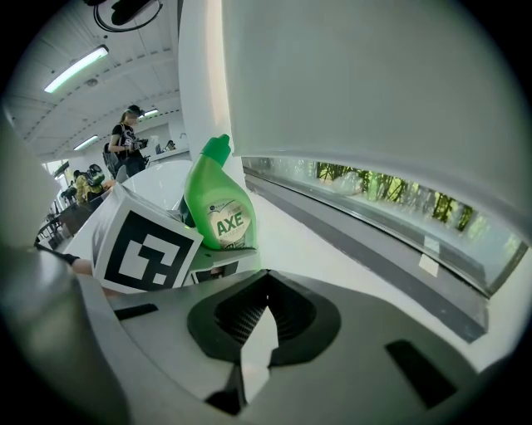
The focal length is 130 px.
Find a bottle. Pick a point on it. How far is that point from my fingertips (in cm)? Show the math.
Where the fingertips would meet: pixel (259, 269), depth ≈ 10.7 cm
Bottle: pixel (220, 207), depth ≈ 15.1 cm
Ahead = object depth - fingertip depth = 15.1 - 10.7 = 4.4 cm
Right of the fingertips ≈ -5.1 cm
Down from the fingertips ≈ -5.7 cm
Straight-line distance = √(ahead² + right² + down²) = √(4.4² + (-5.1)² + (-5.7)²) = 8.8 cm
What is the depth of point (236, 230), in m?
0.18
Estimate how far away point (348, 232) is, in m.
0.24
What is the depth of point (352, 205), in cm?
31.3
